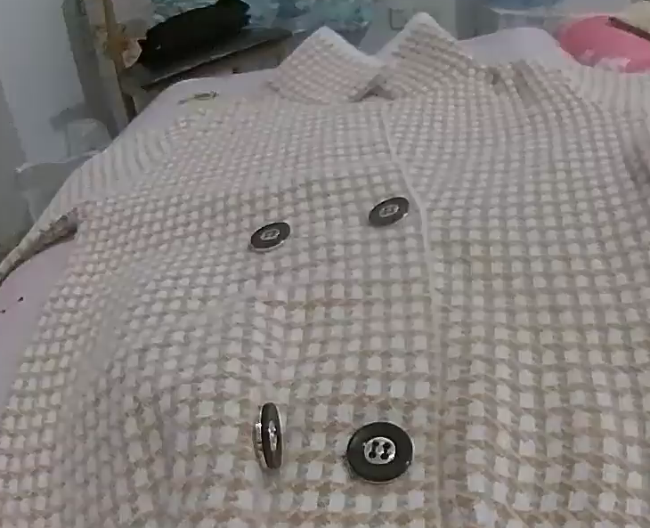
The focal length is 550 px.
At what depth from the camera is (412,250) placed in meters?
0.322

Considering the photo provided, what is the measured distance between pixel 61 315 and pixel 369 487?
0.879ft

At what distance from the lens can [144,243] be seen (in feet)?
1.371

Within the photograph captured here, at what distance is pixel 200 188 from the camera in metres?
0.456

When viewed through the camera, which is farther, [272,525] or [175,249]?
[175,249]

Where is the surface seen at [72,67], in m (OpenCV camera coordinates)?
(-0.973, -0.763, 1.805)

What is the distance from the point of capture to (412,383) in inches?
9.51

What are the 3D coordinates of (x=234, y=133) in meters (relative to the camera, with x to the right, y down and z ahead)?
(-0.099, -0.137, 0.559)

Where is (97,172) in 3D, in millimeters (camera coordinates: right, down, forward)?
(-252, -109, 561)

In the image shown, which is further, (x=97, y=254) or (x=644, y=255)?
(x=97, y=254)

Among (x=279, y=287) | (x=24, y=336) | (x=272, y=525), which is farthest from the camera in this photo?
(x=24, y=336)

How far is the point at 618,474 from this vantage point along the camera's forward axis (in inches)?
7.36

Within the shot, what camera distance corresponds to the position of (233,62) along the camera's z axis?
1.322 m

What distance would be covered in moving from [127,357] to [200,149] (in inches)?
12.39

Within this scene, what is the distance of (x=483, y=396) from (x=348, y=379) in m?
0.062

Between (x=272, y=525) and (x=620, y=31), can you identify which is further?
(x=620, y=31)

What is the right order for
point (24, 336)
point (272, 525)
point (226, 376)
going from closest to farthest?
1. point (272, 525)
2. point (226, 376)
3. point (24, 336)

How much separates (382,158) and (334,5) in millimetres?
1571

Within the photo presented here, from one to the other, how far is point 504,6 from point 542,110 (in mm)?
1389

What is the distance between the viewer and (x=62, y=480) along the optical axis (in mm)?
253

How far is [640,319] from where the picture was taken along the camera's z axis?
0.247 m

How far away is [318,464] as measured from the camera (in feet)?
0.721

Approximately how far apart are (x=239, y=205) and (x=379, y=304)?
0.573ft
